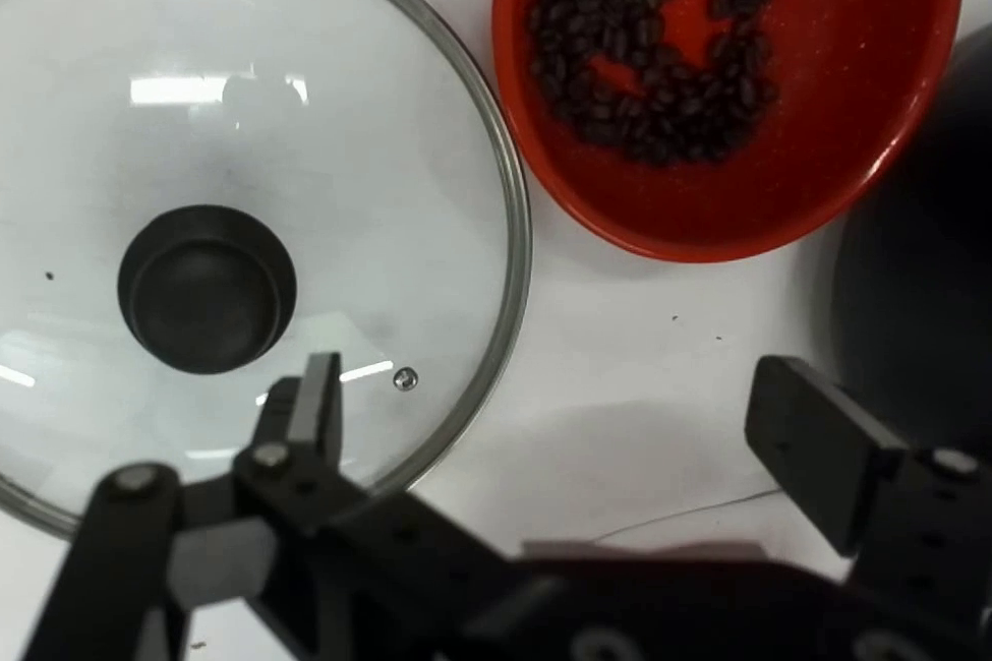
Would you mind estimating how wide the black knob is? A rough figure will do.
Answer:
Approximately 5cm.
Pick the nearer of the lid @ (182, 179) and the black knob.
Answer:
The black knob.
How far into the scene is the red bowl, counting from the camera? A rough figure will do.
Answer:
Approximately 27cm.
